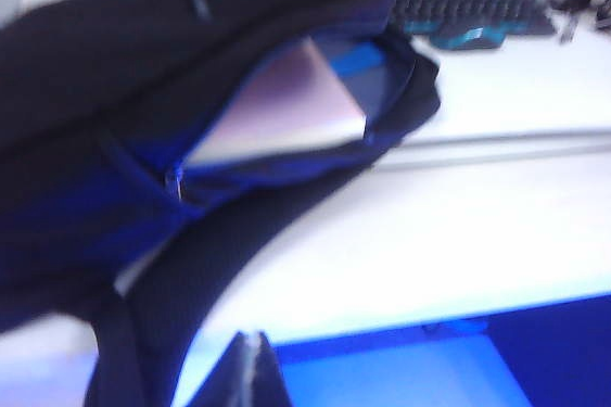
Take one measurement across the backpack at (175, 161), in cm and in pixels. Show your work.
Physical size ≈ 26.8 cm
Edges: (18, 18), (264, 242)
Size in the image = √((264 − 18)² + (242 − 18)²) = 333 px
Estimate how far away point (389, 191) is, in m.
0.47
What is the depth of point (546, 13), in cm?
72.8
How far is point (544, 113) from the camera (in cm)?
52.0
